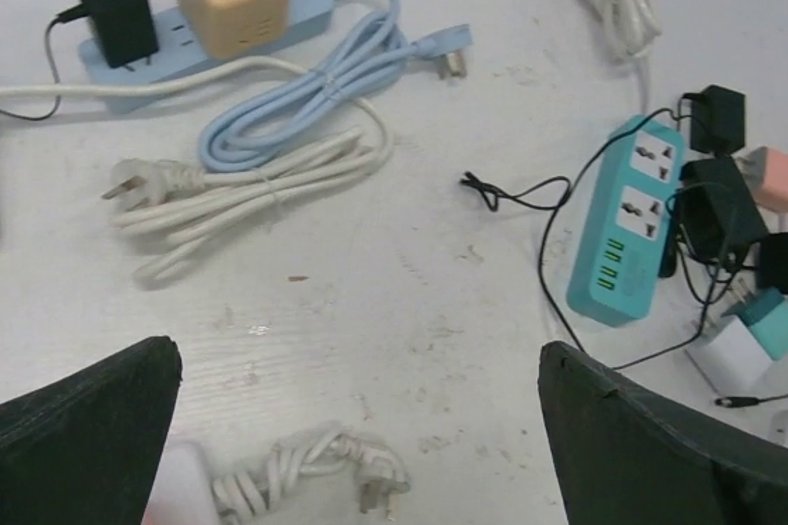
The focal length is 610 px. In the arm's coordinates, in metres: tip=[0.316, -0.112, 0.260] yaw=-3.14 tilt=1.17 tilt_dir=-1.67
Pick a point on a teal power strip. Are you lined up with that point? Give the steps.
Teal power strip: pixel (624, 238)
Spot straight below the gripper: (277, 413)
Offset right in the image ≈ 0.235 m
Offset up in the image ≈ 0.127 m
Image right, in the arm's axes = (cos(yaw), sin(yaw)) = (cos(-3.14), sin(-3.14)) = (-1.000, -0.002)
Image up, in the arm's axes = (-sin(yaw), cos(yaw)) = (0.002, -1.000)
Move = offset right × image right + offset up × image up = 0.235 × (-1.000, -0.002) + 0.127 × (0.002, -1.000) = (-0.235, -0.127) m
New position = tip + move = (0.316, -0.112) + (-0.235, -0.127) = (0.081, -0.239) m
Distance to move = √((-0.235)² + (-0.127)²) = 0.267 m
Lined up (within 0.02 m)? 0.267 ≥ 0.02, so no
